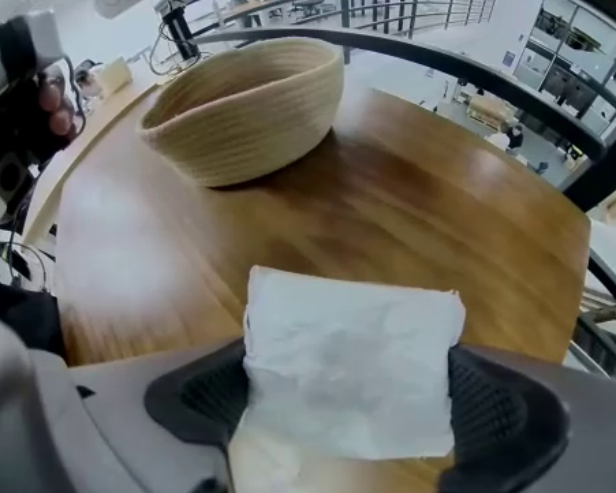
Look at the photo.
- the point at (455, 276) observed depth: 6 inches
- the point at (493, 280) camera distance: 5 inches
- depth reading for the point at (534, 189): 6 inches
- estimated 3D distance, the point at (533, 305) to the point at (493, 280): 2 inches
- distance from camera to the point at (533, 305): 4 inches
- farther one between the point at (501, 305) and the point at (156, 231): the point at (156, 231)
- distance camera to the point at (504, 139): 103 inches
